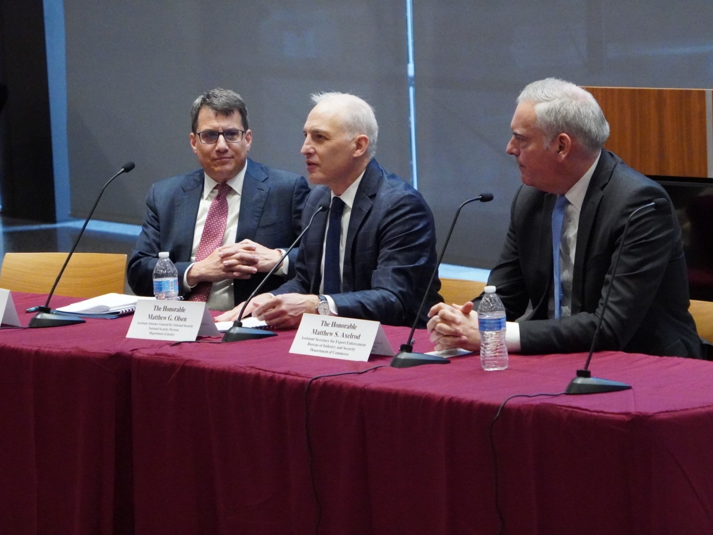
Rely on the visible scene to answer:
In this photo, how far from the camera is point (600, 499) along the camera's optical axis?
11.2 ft

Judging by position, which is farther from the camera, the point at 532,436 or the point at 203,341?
the point at 203,341

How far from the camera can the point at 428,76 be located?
11.6m

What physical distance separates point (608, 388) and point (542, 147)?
1.33m

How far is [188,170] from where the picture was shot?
48.4ft

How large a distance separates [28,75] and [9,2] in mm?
690

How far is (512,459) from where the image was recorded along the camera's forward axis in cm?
355

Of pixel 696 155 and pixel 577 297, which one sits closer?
pixel 577 297

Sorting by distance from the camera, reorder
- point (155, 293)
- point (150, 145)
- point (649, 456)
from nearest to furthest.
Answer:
point (649, 456), point (155, 293), point (150, 145)

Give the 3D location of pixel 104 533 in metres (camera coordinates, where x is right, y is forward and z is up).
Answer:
(-0.64, 4.61, -0.67)

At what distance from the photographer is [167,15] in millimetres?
14508

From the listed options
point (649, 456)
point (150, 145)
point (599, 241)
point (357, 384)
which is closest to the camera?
point (649, 456)

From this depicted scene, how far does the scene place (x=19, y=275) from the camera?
7.41m

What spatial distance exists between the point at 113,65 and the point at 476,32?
211 inches

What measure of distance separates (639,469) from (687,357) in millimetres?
1338

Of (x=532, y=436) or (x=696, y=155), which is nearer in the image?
(x=532, y=436)

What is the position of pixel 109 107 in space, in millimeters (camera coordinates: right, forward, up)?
(-2153, 15856, 1393)

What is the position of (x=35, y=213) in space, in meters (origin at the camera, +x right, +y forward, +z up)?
(-3.01, 17.04, 0.51)

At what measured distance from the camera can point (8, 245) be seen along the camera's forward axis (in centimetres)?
1463

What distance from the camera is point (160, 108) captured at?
1499 centimetres

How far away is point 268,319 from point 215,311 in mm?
782

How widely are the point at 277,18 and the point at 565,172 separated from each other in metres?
8.47

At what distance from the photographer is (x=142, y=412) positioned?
4.56 metres
